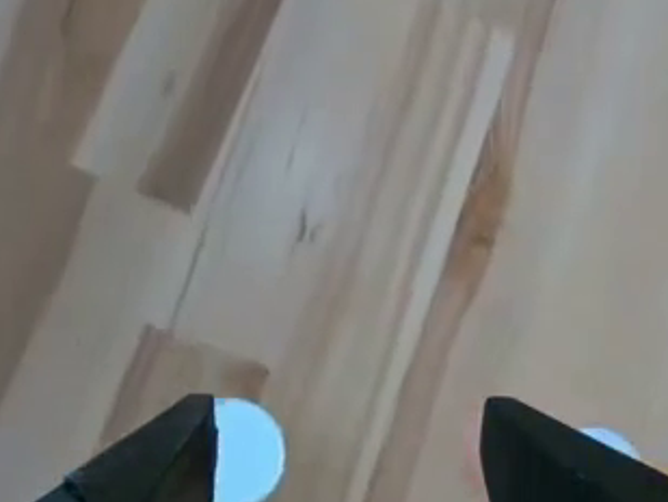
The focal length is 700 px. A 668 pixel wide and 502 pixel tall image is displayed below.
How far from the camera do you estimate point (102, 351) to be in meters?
0.214

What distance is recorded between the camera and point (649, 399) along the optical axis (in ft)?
0.821

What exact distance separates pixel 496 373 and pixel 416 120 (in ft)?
0.308

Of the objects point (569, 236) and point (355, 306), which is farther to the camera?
point (569, 236)

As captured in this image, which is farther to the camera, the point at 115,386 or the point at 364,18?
the point at 364,18

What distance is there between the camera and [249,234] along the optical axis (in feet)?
0.768

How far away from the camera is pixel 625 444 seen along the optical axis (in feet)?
0.800

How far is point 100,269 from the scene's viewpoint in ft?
0.723

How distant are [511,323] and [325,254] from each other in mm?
69

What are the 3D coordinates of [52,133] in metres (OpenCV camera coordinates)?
(-0.092, -0.038, 0.228)

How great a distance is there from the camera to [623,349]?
0.253 m

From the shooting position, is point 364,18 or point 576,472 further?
point 364,18

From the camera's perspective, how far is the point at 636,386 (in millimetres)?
250

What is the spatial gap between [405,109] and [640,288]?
0.108 metres

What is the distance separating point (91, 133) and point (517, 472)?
0.187m

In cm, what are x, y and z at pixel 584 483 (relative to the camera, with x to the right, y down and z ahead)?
(2.7, 2.6, 7.6)

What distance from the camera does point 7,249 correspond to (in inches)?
8.49

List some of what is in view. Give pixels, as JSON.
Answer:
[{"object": "white-capped bottle", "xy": [243, 453]}]
